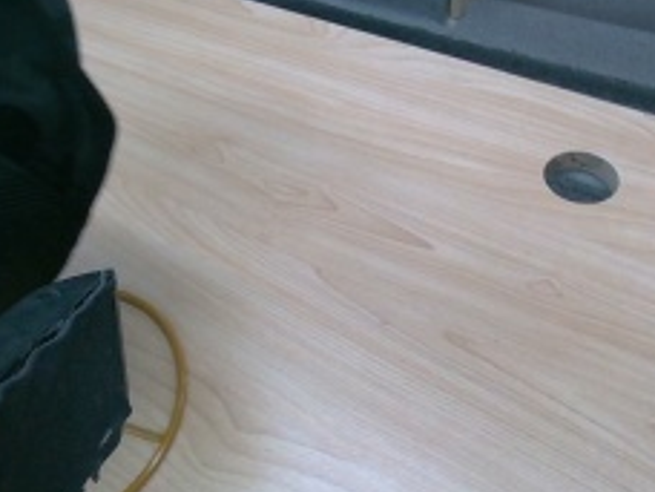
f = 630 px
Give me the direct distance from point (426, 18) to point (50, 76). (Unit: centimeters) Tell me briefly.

About 152.1 centimetres.

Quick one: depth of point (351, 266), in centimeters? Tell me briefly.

Looks like 40.3 centimetres.

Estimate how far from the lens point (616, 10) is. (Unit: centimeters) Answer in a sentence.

It's 153.5 centimetres away.

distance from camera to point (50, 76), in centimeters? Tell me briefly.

Around 20.6 centimetres.

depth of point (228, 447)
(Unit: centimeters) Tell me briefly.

33.5 centimetres from the camera.

